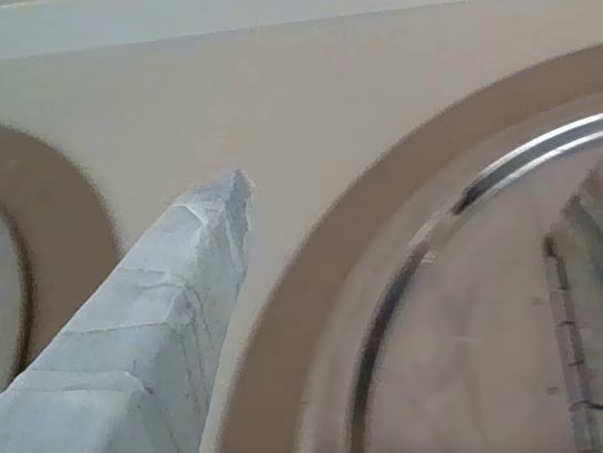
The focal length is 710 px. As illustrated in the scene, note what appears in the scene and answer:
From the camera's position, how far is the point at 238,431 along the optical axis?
0.209 meters

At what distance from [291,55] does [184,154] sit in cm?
5.9

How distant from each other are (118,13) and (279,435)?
21.5cm

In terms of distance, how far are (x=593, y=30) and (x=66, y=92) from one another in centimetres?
22.2

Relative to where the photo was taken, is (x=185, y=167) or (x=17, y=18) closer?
(x=185, y=167)

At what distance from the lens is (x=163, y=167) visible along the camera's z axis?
0.938ft

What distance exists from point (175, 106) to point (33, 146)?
62mm

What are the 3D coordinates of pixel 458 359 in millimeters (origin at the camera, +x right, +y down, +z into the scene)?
(46, 39, 204)

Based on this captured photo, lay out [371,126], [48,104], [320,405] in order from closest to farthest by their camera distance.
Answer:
[320,405], [371,126], [48,104]

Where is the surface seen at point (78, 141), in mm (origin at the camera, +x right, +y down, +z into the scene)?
(-86, -34, 312)

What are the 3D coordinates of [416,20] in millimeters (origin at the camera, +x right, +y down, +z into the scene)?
(47, -85, 289)

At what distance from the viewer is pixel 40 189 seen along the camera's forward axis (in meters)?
0.303

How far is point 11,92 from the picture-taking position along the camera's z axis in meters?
0.348

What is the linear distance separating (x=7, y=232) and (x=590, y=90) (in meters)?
0.219

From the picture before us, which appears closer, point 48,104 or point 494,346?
point 494,346

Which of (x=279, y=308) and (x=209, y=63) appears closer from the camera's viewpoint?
(x=279, y=308)

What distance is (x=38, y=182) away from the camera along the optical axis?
1.004 ft

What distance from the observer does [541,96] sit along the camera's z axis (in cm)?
22.9

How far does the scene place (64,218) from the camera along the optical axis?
0.289m

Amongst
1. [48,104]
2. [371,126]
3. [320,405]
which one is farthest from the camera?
[48,104]

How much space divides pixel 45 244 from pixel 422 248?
0.471 feet

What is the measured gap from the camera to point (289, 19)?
0.313 meters

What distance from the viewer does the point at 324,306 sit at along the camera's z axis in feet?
0.714
